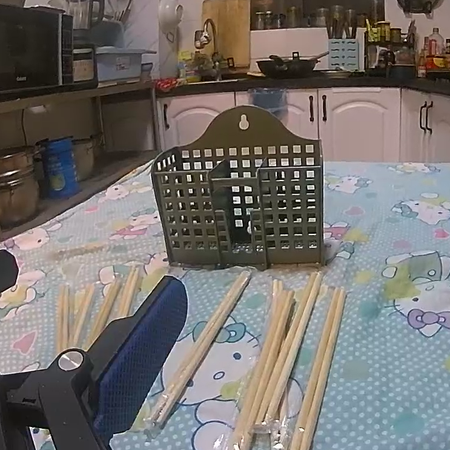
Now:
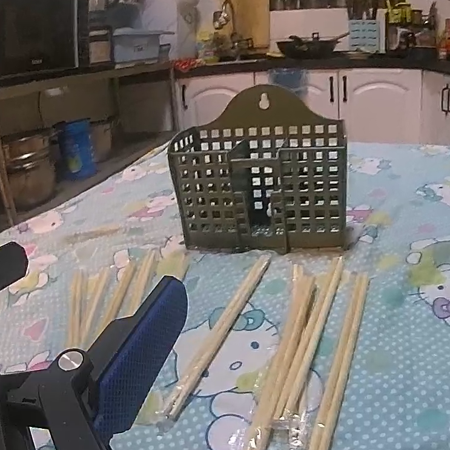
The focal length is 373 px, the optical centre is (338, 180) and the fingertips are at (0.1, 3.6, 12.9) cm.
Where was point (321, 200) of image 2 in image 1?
[299, 218]
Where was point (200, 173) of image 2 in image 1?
[182, 192]
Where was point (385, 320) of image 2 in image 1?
[361, 331]
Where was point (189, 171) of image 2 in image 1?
[172, 189]
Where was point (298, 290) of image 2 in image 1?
[277, 304]
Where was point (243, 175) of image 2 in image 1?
[224, 194]
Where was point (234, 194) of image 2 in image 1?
[215, 212]
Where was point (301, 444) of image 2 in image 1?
[282, 448]
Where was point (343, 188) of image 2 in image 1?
[321, 206]
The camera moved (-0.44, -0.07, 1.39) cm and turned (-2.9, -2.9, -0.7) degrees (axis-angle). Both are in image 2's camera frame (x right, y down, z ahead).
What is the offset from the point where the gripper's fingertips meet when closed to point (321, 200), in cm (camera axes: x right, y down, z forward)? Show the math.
In image 1: (299, 218)
Lens distortion: small
Corrected for the turn = (299, 218) rotated by (2.9, 2.9, 0.7) degrees = (318, 199)
Parallax in x = 318 - 321 = -3 px, too small to triangulate
Depth ≈ 36.2 cm
Right of the camera = (x - centre x) * depth / focal length = (321 - 338) * 36.2 / 373 = -1.6 cm
Down from the camera = (y - centre y) * depth / focal length = (200 - 180) * 36.2 / 373 = 1.9 cm
Offset = (right, down, depth) - fingertips = (-1.6, 1.9, 36.2) - (0.1, 3.6, 12.9) = (-1.7, -1.7, 23.3) cm
Between the fingers? no
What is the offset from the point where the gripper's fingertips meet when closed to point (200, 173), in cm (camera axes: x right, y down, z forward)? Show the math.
In image 1: (182, 192)
Lens distortion: too large to triangulate
Depth ≈ 35.4 cm
Right of the camera ≈ -13.8 cm
Down from the camera ≈ -0.7 cm
Offset = (right, down, depth) - fingertips = (-13.8, -0.7, 35.4) - (0.1, 3.6, 12.9) = (-13.9, -4.3, 22.5) cm
Between the fingers? no
